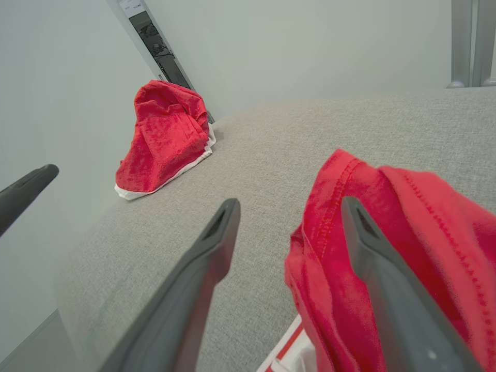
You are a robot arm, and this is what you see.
the red cloth at (170, 140) span across (centimetres): 11
depth at the red cloth at (170, 140) (centimetres): 41
the red cloth at (170, 140) maximum length (centimetres): 18
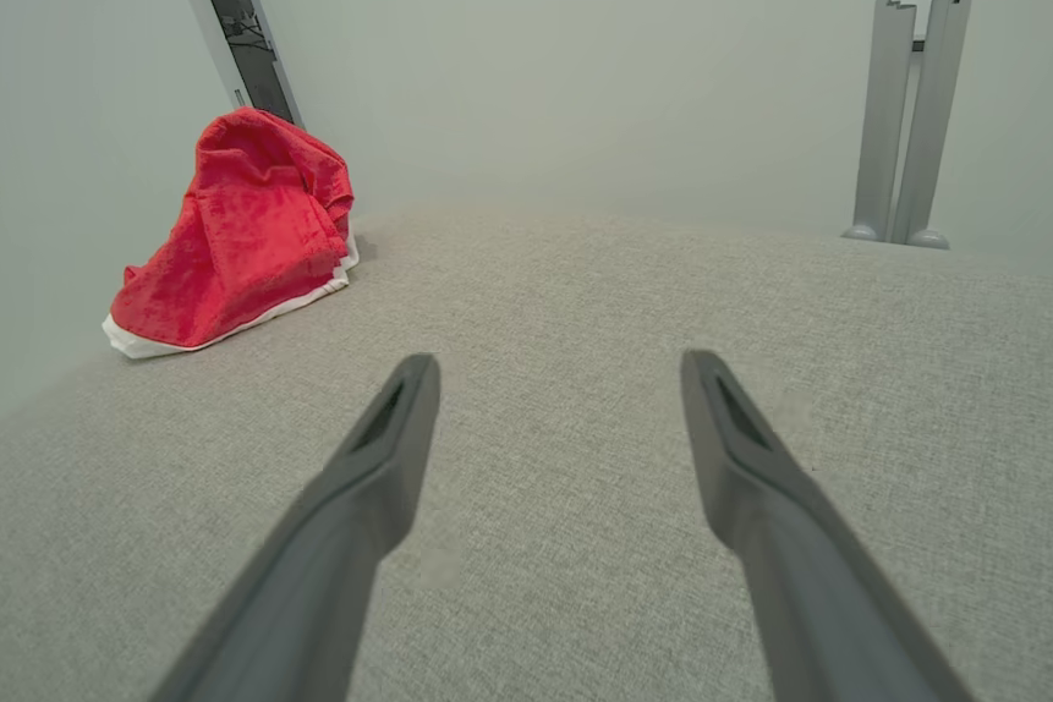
depth at the red cloth (centimetres): 43
